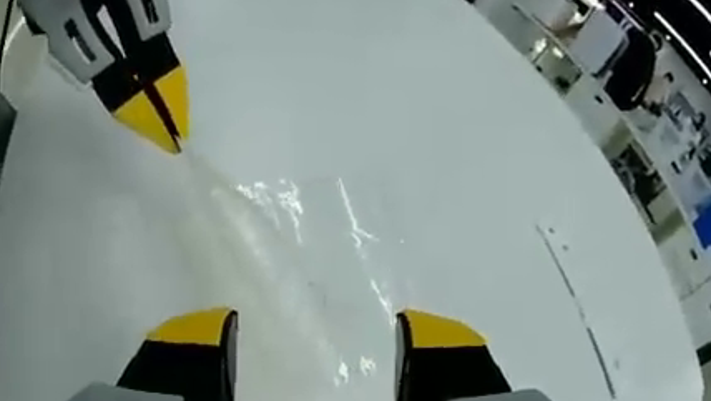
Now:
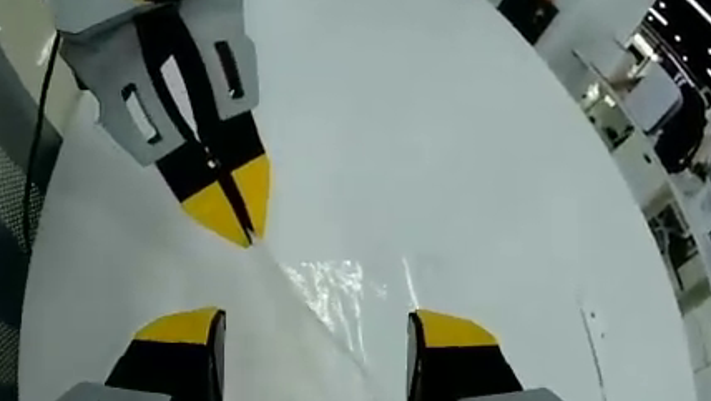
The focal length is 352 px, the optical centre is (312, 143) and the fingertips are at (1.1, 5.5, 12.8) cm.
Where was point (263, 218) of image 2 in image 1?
[185, 123]
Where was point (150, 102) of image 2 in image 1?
[85, 31]
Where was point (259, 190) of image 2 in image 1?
[180, 98]
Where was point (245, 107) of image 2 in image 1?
[160, 29]
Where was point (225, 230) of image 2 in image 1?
[156, 137]
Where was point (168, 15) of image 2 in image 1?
out of view
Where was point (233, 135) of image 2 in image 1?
[153, 53]
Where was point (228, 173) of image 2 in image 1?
[151, 84]
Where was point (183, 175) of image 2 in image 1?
[114, 89]
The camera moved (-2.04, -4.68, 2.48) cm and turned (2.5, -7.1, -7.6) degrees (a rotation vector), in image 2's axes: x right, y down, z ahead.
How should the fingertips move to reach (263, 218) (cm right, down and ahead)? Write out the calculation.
Same point in image 1: (185, 123)
Lens distortion: small
With the camera's turn undone = (185, 123) rotated by (-2.5, 7.1, 7.6) degrees = (235, 126)
Shift in y = 126 - 218 = -92 px
Pixels from centre = 126 - 143 = -17 px
Depth = (focal length * move down - pixels from centre * move ahead) / shift = (352 * (-4.68) - (-17) * 2.48) / (-92) = (-1647.36 - (-42.16)) / (-92) = -1605.2 / (-92) = 17.4 cm
Right of the camera = (x - centre x) * depth / focal length = (263 - 312) * 17.4 / 352 = -2.4 cm
Down from the camera = (y - centre y) * depth / focal length = (218 - 143) * 17.4 / 352 = 3.7 cm
Offset = (right, down, depth) - fingertips = (-2.4, 3.7, 17.4) - (1.1, 5.5, 12.8) = (-3.5, -1.8, 4.6) cm
Would closing now pinch that exact spot? no
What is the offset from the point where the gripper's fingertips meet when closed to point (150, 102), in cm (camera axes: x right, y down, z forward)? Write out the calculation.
Same point in image 1: (85, 31)
Lens distortion: too large to triangulate
Depth by eye ~ 14.0 cm
Right of the camera ~ -7.0 cm
Down from the camera ~ -1.8 cm
Offset = (right, down, depth) - fingertips = (-7.0, -1.8, 14.0) - (1.1, 5.5, 12.8) = (-8.1, -7.3, 1.2) cm
Would closing now pinch that exact spot? no
